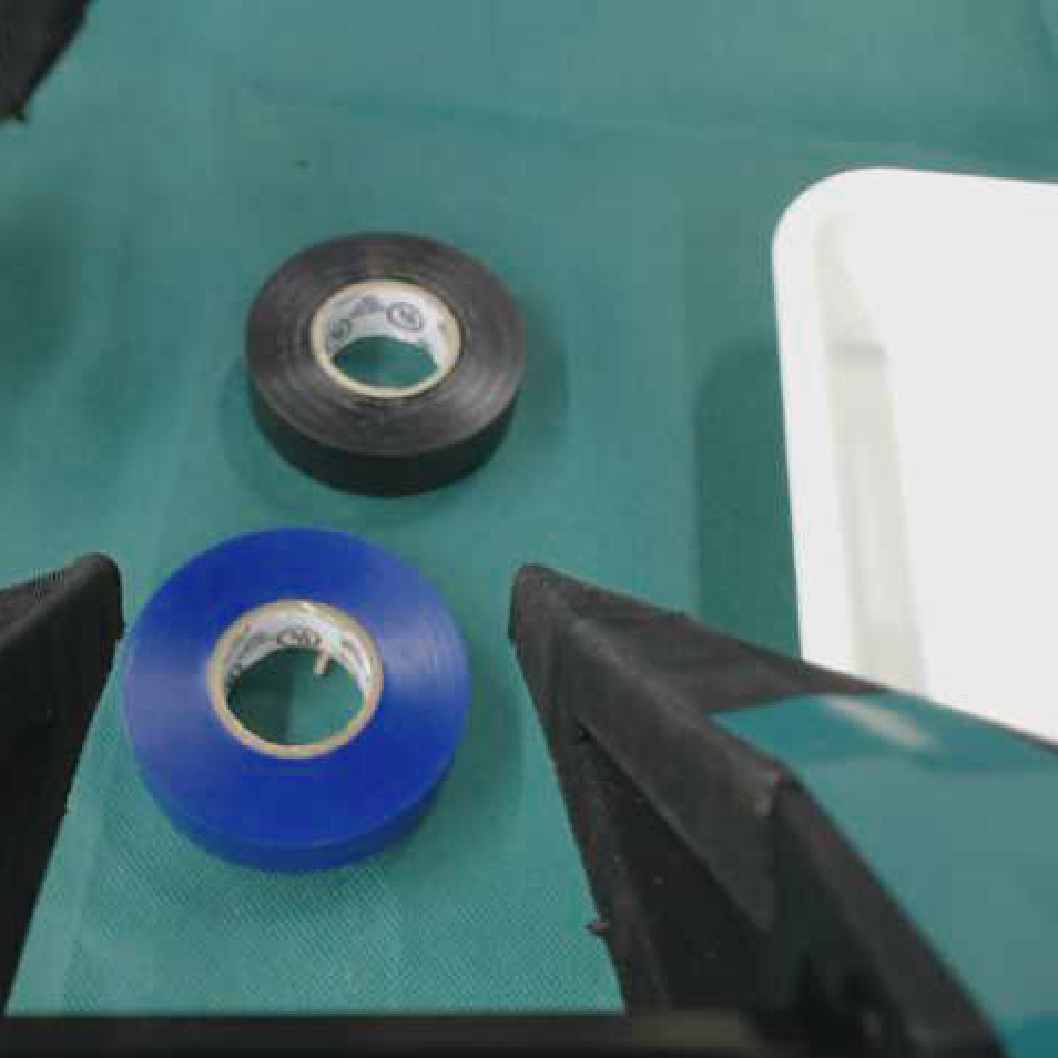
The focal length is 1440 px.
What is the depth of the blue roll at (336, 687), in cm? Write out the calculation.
Physical span ≈ 7.3 cm
Opposite edges: (134, 744), (465, 652)
Apparent span = √((465 − 134)² + (744 − 652)²) = 344 px
Depth = focal length × physical span ÷ apparent span = 1440 × 7.3 ÷ 344 = 30.6 cm
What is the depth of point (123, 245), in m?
0.39
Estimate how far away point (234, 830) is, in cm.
28.9
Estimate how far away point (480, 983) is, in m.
0.29
